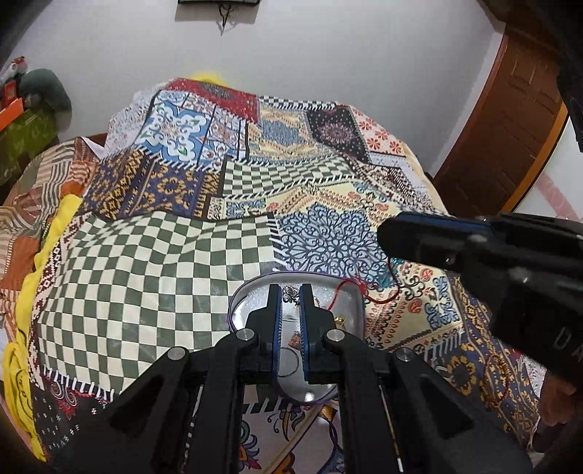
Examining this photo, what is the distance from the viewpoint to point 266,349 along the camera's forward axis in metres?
0.07

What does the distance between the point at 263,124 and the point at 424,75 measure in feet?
4.79

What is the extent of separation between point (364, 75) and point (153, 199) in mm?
1397

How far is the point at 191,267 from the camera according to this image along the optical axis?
0.18 metres

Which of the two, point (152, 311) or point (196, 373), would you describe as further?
point (152, 311)

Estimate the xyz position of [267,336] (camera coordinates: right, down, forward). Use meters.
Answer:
(-0.009, 0.039, 0.081)

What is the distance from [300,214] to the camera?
238mm

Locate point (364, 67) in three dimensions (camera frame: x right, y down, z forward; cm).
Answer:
(44.2, -102.1, 101.8)

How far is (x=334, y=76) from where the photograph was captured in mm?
1055

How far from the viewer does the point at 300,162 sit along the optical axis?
1.263 feet

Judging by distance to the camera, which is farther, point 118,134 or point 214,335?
point 118,134

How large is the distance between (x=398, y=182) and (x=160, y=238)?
1.647 ft

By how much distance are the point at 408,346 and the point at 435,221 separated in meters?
0.12

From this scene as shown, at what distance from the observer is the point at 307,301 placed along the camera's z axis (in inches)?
4.17

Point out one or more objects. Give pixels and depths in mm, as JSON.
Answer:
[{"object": "tin", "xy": [355, 310], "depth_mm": 154}, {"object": "small silver charm", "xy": [291, 292], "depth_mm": 159}]

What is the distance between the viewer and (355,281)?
198 millimetres

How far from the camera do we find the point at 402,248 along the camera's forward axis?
3.41 inches

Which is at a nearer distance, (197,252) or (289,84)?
(197,252)
